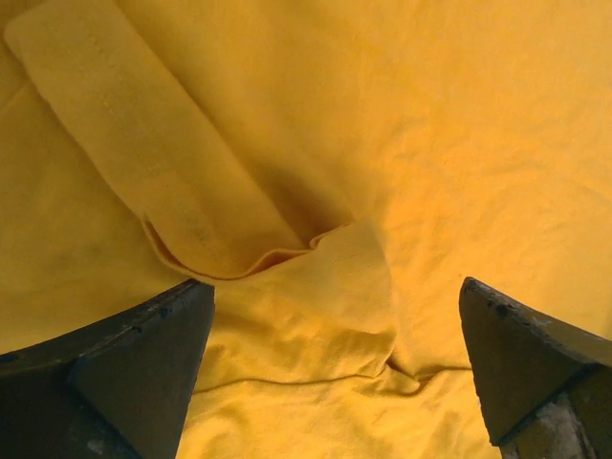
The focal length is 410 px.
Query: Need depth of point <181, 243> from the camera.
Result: It's about 6.0 inches away.
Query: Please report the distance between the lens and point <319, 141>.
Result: The camera is 6.5 inches from point <319, 141>.
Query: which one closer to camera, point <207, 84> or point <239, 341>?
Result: Point <207, 84>.
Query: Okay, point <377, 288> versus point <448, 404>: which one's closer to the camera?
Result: Point <377, 288> is the nearer one.
